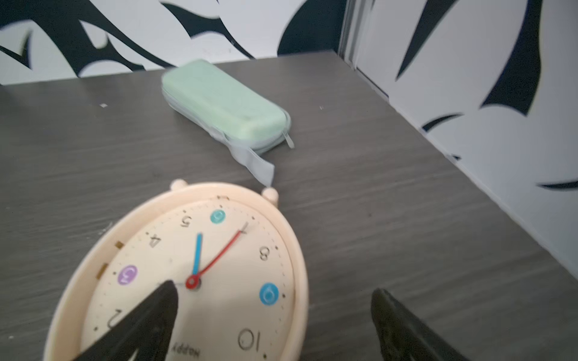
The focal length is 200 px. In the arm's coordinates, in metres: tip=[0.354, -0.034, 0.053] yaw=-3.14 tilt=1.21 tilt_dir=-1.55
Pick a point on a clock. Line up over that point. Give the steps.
Clock: pixel (219, 250)
Spot straight below the gripper: (278, 307)
Offset right in the image ≈ -0.037 m
Offset up in the image ≈ 0.030 m
Image right, in the arm's axes = (cos(yaw), sin(yaw)) = (cos(-3.14), sin(-3.14)) = (-1.000, -0.002)
Image up, in the arm's axes = (-sin(yaw), cos(yaw)) = (0.002, -1.000)
Move = offset right × image right + offset up × image up = -0.037 × (-1.000, -0.002) + 0.030 × (0.002, -1.000) = (0.037, -0.030) m
Goal = tip + move = (0.354, -0.034) + (0.037, -0.030) = (0.391, -0.064) m
Distance to move = √(0.037² + (-0.030)²) = 0.048 m
Lined up to begin with (within 0.02 m)? 0.048 ≥ 0.02, so no
